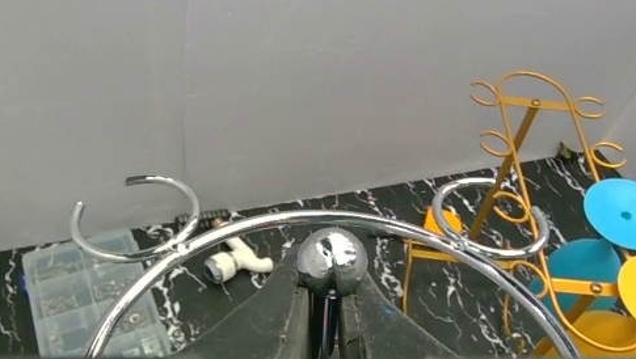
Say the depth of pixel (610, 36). 0.863 m
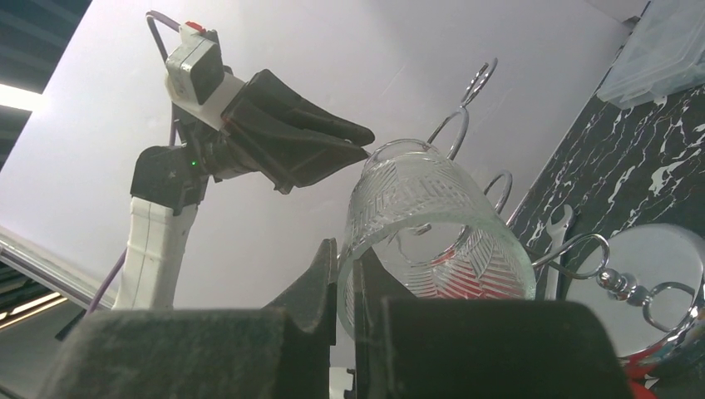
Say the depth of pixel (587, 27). 0.711 m
